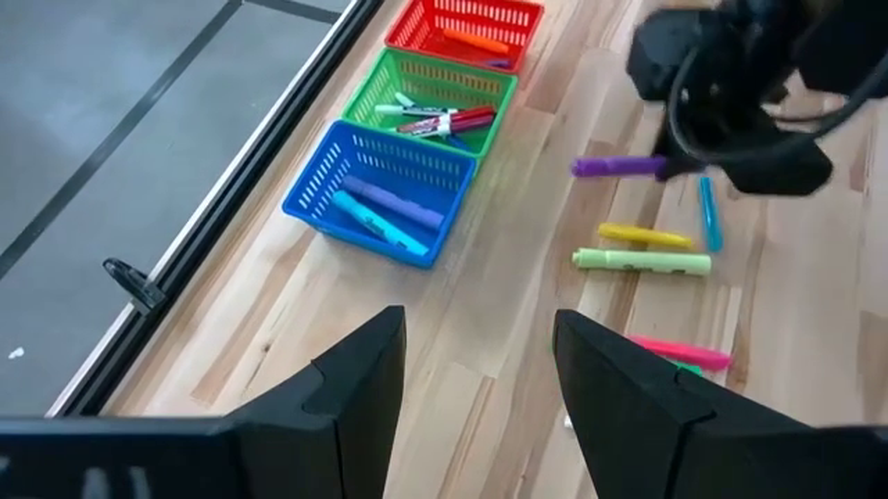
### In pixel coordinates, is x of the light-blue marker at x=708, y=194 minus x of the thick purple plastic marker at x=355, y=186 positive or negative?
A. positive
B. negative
A

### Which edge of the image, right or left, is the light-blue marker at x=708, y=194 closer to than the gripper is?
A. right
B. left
A

